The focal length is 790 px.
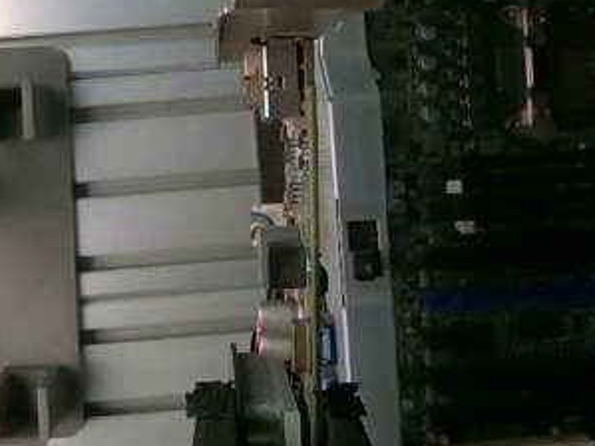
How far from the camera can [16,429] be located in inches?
15.14

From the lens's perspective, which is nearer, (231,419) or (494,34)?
(231,419)

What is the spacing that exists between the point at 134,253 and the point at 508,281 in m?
0.196

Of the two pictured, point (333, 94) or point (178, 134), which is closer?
point (333, 94)

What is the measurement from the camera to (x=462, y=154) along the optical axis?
0.410 m

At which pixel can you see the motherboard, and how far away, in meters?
(592, 287), 0.423 meters

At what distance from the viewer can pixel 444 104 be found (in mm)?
406

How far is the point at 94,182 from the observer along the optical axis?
41.0cm

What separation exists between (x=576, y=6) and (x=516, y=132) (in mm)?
71

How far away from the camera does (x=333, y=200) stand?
25.9 centimetres

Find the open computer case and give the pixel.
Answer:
(357,188)

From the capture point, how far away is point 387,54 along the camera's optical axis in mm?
401

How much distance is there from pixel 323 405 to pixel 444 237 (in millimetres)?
276

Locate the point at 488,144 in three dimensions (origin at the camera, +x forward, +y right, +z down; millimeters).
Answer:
(410, 98, -41)

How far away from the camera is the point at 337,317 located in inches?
10.61

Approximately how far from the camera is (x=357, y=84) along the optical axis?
25.5 centimetres

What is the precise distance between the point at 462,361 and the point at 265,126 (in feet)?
0.524

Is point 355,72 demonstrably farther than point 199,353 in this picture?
No

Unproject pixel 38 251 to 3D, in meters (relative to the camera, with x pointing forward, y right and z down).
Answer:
(0.407, -0.137, 0.015)

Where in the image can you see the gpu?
(285, 257)
